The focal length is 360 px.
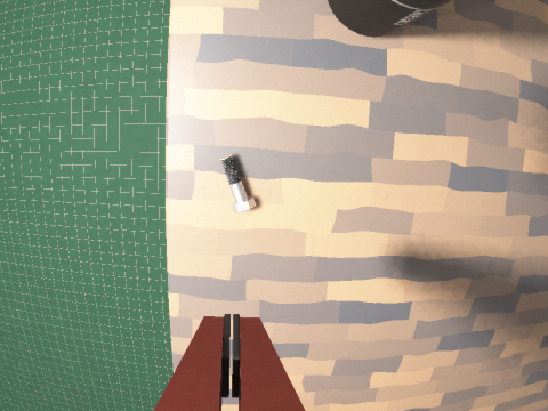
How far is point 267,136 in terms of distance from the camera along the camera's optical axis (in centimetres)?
21.0

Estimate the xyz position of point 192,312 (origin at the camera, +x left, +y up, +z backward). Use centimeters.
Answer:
(5.6, -7.5, -23.6)

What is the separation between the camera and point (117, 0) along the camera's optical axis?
75.9 cm

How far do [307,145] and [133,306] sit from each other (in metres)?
0.941

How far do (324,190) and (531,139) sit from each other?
171 millimetres

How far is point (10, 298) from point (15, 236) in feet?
0.805

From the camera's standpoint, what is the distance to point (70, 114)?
825mm

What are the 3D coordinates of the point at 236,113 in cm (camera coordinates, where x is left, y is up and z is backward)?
(2.1, 5.4, -20.5)

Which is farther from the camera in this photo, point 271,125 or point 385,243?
point 385,243

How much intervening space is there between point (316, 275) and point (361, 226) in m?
0.044

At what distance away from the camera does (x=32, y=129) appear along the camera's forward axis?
2.703ft

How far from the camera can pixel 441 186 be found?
225 mm

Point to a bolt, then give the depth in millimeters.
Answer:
[236,186], 206 millimeters

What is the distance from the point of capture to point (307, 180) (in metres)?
0.218

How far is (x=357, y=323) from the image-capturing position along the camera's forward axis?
24.6 centimetres

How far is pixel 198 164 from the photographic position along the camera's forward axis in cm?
21.1

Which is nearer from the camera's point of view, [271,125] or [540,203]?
[271,125]
